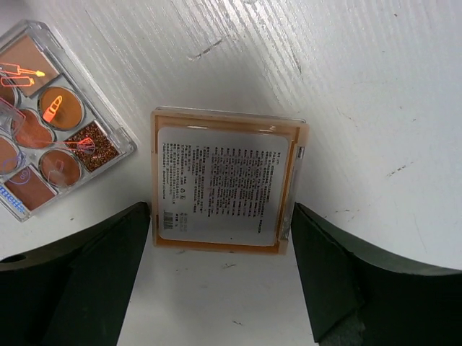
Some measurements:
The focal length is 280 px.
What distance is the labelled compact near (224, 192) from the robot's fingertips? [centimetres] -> Close to 1.6 centimetres.
